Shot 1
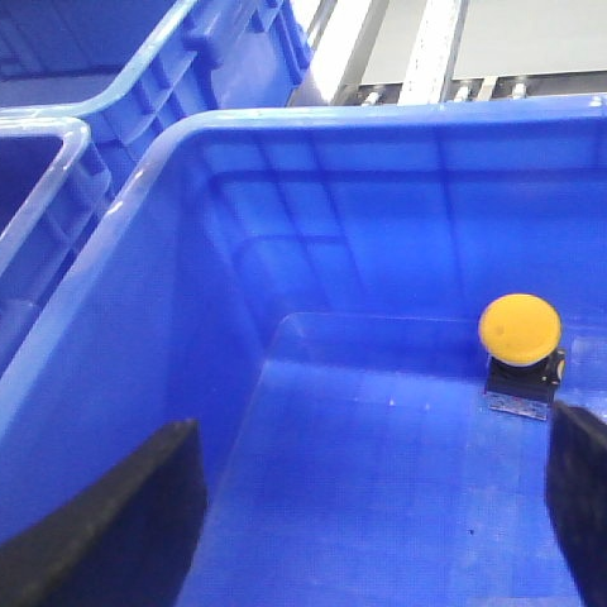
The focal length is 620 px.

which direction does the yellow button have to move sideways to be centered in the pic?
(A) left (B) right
(A) left
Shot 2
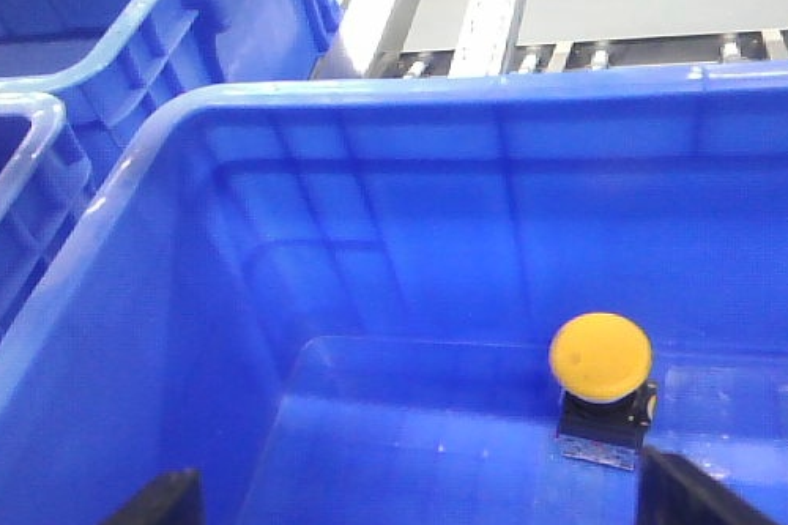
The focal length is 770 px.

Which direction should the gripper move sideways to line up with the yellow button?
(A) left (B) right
(B) right
